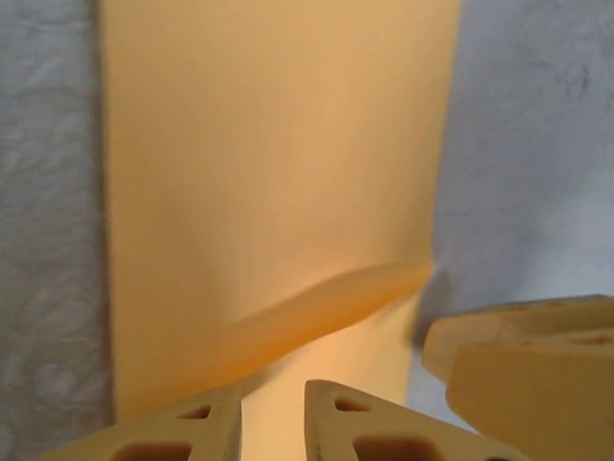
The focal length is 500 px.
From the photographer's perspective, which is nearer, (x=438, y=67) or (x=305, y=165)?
(x=305, y=165)

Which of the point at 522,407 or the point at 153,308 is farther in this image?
the point at 522,407

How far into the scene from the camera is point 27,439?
0.079 m

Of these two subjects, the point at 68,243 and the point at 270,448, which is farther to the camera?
the point at 270,448

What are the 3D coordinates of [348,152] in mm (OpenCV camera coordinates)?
(10, -18, 117)

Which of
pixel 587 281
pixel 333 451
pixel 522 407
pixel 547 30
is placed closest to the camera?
pixel 333 451

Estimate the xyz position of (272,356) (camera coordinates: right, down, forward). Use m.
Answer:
(-0.008, 0.029, 0.116)

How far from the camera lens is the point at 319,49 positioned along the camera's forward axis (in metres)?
0.103

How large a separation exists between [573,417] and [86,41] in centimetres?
11.1

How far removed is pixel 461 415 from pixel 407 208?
0.054 meters

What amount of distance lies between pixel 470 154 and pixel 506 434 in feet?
0.266

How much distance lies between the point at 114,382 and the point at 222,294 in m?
0.026

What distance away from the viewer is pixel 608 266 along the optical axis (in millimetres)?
297

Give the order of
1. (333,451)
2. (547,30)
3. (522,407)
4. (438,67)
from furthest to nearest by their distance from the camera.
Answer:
(547,30) → (438,67) → (522,407) → (333,451)

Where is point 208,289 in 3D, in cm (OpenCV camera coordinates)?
(-2.0, 1.2, 9.8)

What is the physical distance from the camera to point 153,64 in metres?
0.079

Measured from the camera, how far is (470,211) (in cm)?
16.6

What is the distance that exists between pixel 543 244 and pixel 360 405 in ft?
0.543

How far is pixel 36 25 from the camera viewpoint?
0.065 m

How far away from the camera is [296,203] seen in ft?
0.359

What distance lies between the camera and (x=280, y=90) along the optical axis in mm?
99

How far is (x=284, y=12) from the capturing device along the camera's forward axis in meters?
0.095
